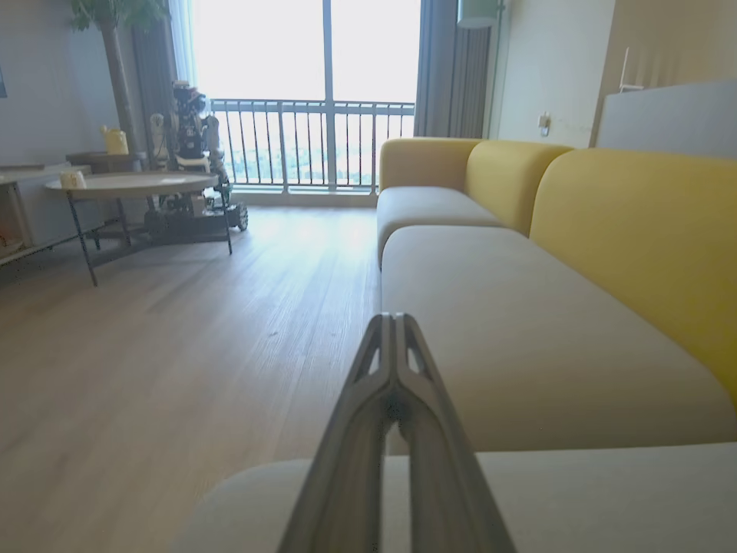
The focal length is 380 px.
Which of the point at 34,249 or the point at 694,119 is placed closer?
the point at 694,119

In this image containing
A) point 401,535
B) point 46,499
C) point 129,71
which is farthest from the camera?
point 129,71

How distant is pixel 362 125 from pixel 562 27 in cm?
218.0

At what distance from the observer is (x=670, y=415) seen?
559mm

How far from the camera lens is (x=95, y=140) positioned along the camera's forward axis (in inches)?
112.99

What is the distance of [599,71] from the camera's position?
161.1cm

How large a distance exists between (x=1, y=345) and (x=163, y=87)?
2.88 m

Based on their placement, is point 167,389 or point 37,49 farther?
point 37,49

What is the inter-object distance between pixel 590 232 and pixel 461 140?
1787 mm

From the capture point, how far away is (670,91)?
47.46 inches

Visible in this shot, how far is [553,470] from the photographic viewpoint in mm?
399

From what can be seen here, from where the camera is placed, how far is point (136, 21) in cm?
277.8

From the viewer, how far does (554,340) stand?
0.68 meters

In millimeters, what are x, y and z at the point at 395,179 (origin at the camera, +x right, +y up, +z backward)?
(209, 732, -2856)

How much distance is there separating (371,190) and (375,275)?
2.09 m

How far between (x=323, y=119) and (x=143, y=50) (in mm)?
1635

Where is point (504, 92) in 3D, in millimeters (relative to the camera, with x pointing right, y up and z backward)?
(1057, 1428, -2886)

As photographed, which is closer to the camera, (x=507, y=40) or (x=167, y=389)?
(x=167, y=389)

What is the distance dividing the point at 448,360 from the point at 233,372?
2.815ft

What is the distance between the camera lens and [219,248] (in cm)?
254.6

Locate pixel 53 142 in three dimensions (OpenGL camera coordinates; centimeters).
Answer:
(-204.5, 87.1, -249.9)

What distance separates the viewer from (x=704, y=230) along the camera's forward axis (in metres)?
0.70

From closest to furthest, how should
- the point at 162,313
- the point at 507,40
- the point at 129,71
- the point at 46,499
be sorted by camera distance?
the point at 46,499
the point at 162,313
the point at 507,40
the point at 129,71
